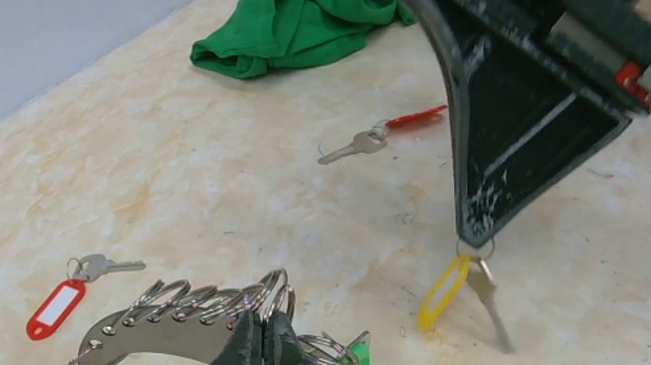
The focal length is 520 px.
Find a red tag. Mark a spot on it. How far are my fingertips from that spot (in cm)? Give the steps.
Where the fingertips would meet: at (266, 325), depth ~ 14.9 cm
Red tag: at (69, 291), depth ~ 34.7 cm
Ahead = object depth - fingertip depth = 34.7 - 14.9 = 19.8 cm
Right of the fingertips ~ -13.1 cm
Down from the fingertips ~ 0.3 cm
Straight-line distance = sqrt(ahead**2 + right**2 + down**2) = sqrt(19.8**2 + (-13.1)**2 + 0.3**2) = 23.7 cm
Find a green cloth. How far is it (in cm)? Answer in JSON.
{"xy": [310, 8], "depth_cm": 45.9}
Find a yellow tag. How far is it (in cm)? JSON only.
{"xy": [460, 265], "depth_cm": 27.7}
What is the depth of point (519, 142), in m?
0.213
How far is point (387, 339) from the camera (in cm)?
27.7
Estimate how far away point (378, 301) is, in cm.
29.4
